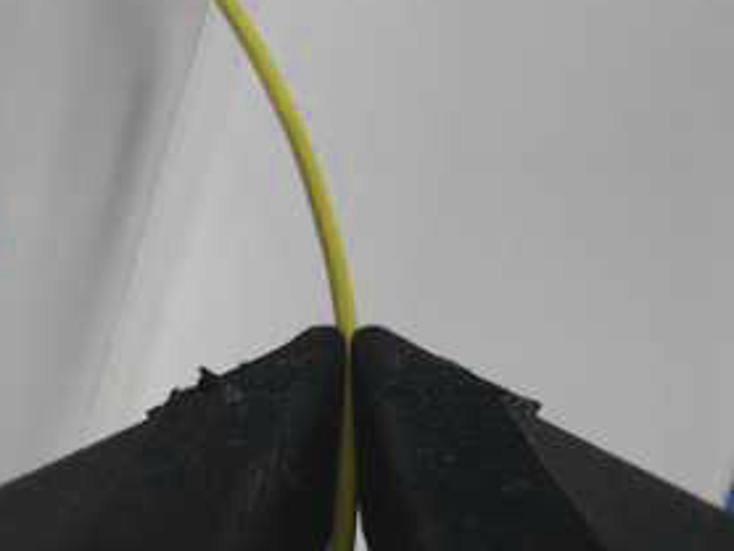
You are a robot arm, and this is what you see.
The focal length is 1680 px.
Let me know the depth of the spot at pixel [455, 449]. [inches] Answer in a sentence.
In this image, the depth of the spot at pixel [455, 449] is roughly 4.5 in.
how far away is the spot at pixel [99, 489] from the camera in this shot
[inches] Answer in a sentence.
The distance between the lens and the spot at pixel [99, 489] is 3.8 in.
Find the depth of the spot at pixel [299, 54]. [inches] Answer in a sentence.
In this image, the depth of the spot at pixel [299, 54] is roughly 8.5 in.
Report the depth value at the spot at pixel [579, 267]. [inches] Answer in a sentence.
The distance between the lens and the spot at pixel [579, 267] is 8.8 in.
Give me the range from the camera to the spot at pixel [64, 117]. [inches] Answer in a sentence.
The depth of the spot at pixel [64, 117] is 7.8 in.
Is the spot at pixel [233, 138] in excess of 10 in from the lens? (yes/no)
no
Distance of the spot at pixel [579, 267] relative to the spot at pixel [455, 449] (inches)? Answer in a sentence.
distance from the spot at pixel [455, 449] to the spot at pixel [579, 267] is roughly 4.4 in
